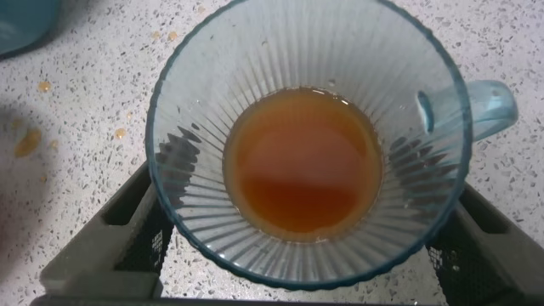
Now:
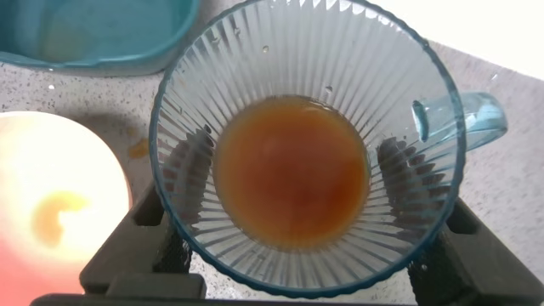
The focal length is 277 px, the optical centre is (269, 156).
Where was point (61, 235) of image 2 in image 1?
out of view
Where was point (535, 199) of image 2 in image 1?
out of view
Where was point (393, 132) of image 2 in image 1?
moved
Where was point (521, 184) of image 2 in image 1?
out of view
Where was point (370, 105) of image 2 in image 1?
moved
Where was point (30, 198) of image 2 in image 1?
out of view
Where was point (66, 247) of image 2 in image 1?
out of view
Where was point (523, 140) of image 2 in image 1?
out of view
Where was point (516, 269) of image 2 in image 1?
on the gripper
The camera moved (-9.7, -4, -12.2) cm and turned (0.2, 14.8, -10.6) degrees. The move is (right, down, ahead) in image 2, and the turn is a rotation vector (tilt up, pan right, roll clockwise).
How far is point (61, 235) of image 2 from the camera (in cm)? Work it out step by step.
In image 1: out of view, so can't triangulate
Depth ≈ 24.0 cm
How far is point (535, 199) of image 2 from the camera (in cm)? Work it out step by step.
In image 1: out of view, so can't triangulate
Depth ≈ 34.7 cm
